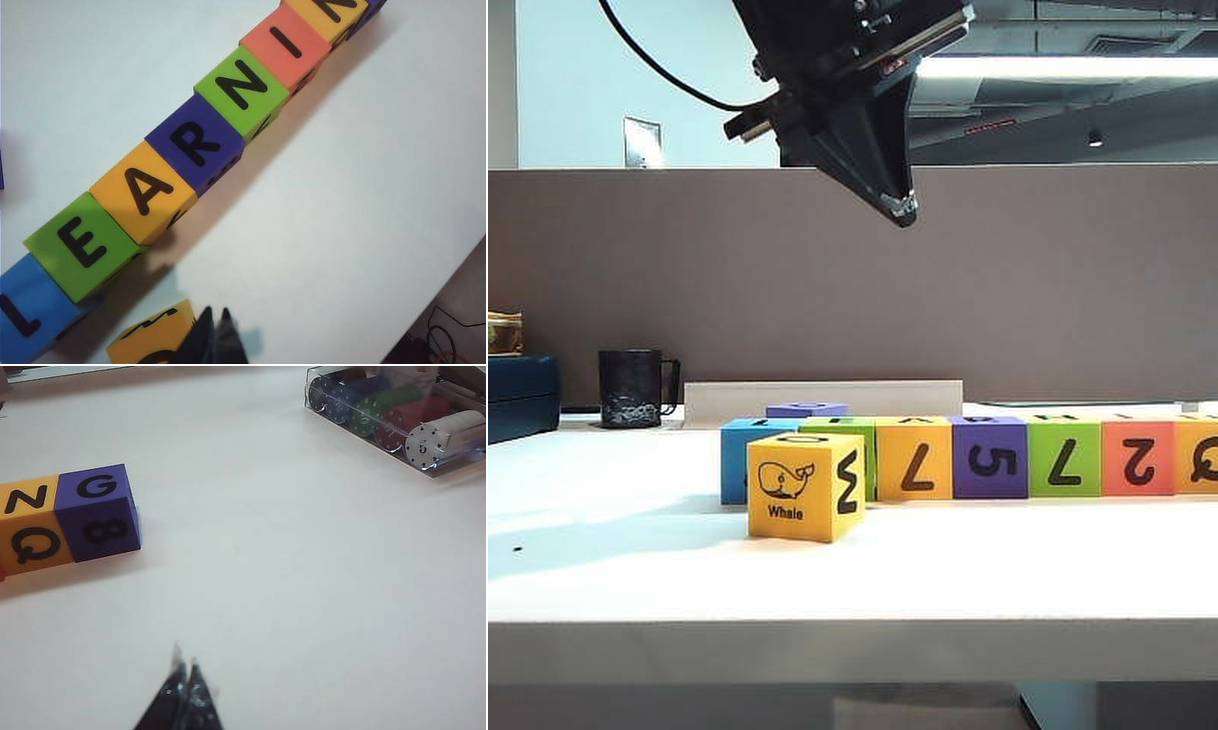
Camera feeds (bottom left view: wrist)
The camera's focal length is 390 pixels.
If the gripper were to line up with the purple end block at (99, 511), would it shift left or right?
left
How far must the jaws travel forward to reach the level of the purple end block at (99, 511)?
18.1cm
